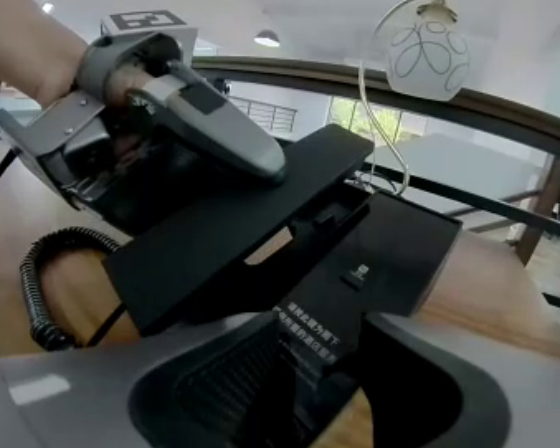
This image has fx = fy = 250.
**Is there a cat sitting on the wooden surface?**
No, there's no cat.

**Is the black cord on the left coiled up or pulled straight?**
Much of the cord is coiled like a spring.

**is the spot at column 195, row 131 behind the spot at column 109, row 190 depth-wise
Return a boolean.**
false

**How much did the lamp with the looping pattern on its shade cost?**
The photo can't tell us what the lamp cost.

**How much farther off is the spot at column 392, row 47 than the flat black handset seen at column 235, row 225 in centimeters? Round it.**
approx. 16 centimetres

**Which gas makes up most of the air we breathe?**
Nitrogen

